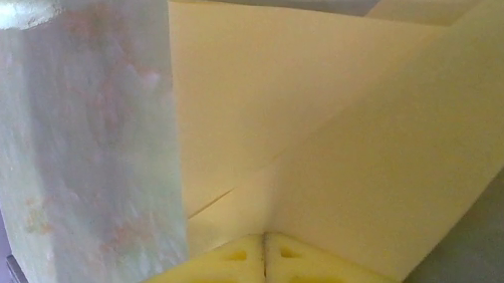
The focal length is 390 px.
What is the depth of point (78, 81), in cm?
17.5
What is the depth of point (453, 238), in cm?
6.1
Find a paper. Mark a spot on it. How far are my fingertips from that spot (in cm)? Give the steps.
Where the fingertips would meet: pixel (264, 252), depth ≈ 9.3 cm
Paper: pixel (378, 186), depth ≈ 6.8 cm
Forward = object depth - fingertip depth = 6.8 - 9.3 = -2.5 cm
Right of the fingertips ≈ 1.9 cm
Down from the fingertips ≈ -2.1 cm
Total distance = √(forward² + right² + down²) = √((-2.5)² + 1.9² + (-2.1)²) = 3.8 cm
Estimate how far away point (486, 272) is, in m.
0.058
